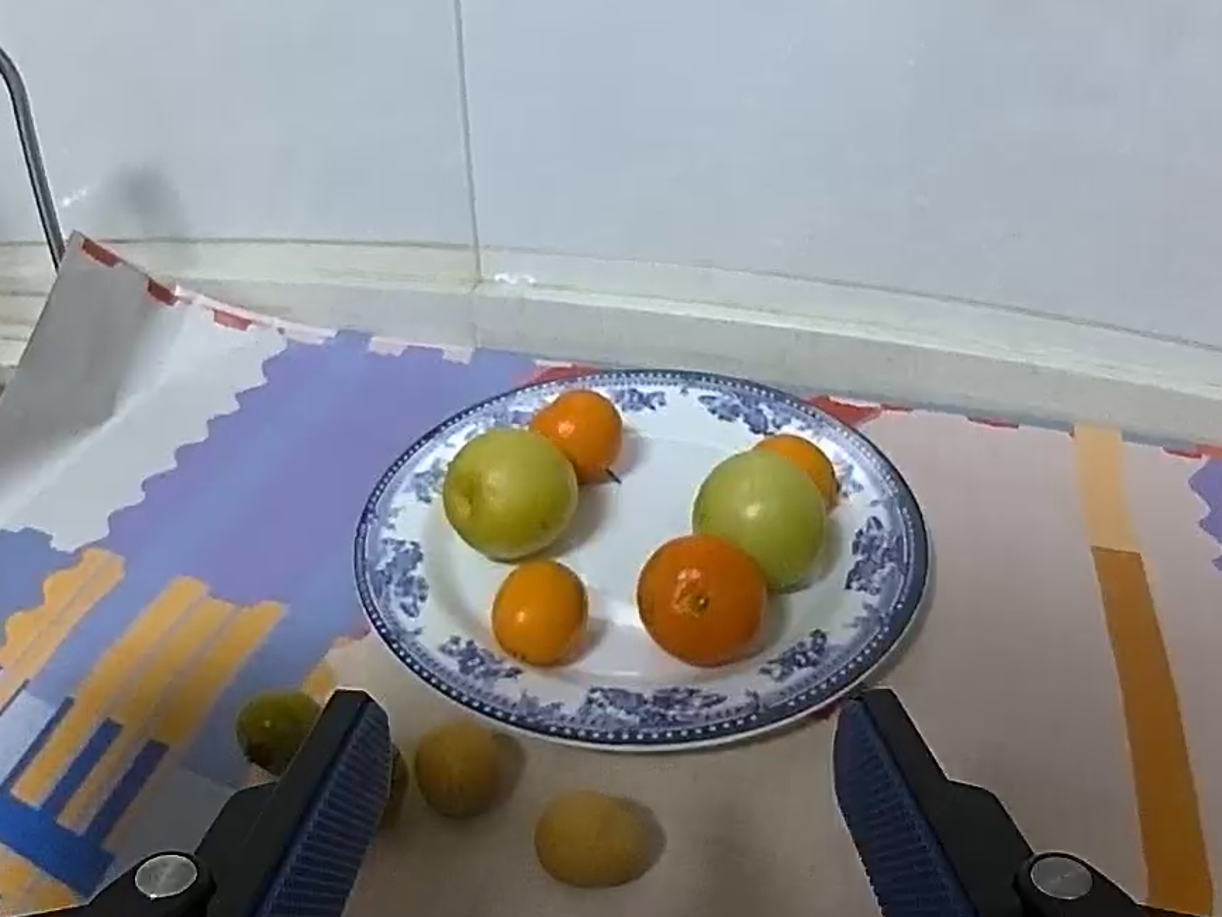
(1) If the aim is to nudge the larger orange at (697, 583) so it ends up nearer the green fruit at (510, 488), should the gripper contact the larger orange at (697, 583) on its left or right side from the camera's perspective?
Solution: right
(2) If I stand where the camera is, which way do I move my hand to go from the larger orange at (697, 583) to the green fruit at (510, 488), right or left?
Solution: left
